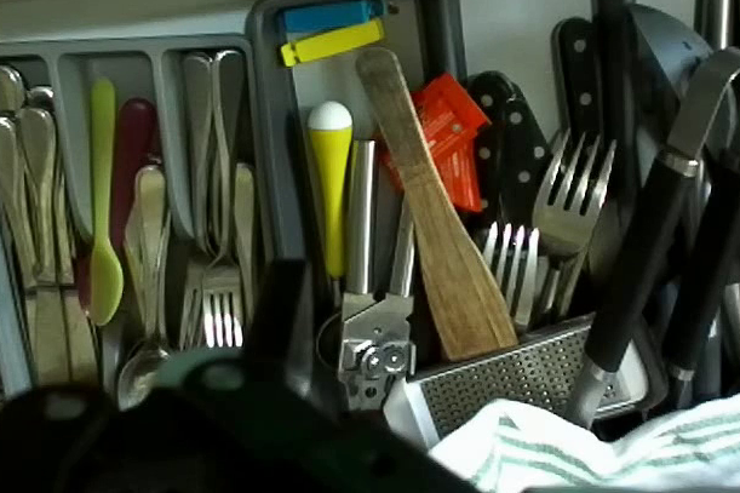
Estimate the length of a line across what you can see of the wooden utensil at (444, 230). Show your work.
Real span ≈ 19.8 cm
Endpoints: (390, 51), (482, 352)
Span in the image = √((482 - 390)² + (352 - 51)²) = 315 px
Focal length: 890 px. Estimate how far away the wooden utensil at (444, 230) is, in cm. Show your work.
Depth = focal length · real span / span in the image = 890 · 19.8 / 315 = 55.9 cm
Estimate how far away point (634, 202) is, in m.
0.554
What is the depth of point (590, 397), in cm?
53.6
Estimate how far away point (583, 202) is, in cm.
55.1
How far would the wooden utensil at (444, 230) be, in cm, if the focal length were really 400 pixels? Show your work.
Depth = focal length · real span / span in the image = 400 · 19.8 / 315 = 25.1 cm
